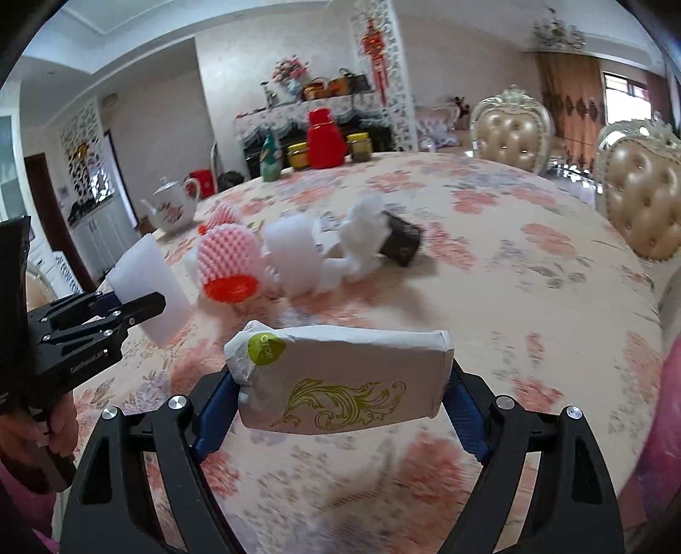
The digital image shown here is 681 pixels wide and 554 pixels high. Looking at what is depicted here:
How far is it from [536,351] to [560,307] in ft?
0.249

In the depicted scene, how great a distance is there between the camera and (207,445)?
0.062m

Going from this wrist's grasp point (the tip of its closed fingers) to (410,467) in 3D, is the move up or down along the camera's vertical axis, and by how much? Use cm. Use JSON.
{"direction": "down", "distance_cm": 8.3}

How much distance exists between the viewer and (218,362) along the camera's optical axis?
235 mm

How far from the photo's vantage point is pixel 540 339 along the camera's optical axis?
0.612 ft

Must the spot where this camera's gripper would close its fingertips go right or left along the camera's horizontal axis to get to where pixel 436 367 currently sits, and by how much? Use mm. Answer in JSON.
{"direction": "right", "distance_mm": 34}

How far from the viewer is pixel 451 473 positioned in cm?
12.3

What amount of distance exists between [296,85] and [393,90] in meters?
1.021

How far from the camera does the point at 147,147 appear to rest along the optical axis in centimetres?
259.2

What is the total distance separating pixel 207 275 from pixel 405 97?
2619mm

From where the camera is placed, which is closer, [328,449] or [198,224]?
[328,449]

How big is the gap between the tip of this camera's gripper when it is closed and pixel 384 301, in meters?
0.152

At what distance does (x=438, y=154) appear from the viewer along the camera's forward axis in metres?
0.917

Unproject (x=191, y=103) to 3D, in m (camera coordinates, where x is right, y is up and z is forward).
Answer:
(-2.070, 2.417, 2.503)

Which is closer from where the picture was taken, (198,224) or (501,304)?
(501,304)

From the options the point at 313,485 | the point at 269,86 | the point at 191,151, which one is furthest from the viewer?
the point at 191,151

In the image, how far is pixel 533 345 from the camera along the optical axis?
0.185m

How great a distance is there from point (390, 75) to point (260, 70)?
1.405 meters

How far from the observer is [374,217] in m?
0.254

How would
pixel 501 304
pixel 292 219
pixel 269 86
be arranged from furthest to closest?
pixel 269 86
pixel 292 219
pixel 501 304

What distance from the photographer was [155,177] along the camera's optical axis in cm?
285.2

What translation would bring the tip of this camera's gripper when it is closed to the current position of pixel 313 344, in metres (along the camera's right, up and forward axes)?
(-0.011, 0.015, -0.041)

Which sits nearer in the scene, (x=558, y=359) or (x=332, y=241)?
(x=558, y=359)

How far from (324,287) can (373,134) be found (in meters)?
2.736

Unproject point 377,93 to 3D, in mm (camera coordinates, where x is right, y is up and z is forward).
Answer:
(370, 2050, 2320)

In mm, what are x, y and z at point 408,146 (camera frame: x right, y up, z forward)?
(664, 1382, 2374)

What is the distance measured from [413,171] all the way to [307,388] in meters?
0.757
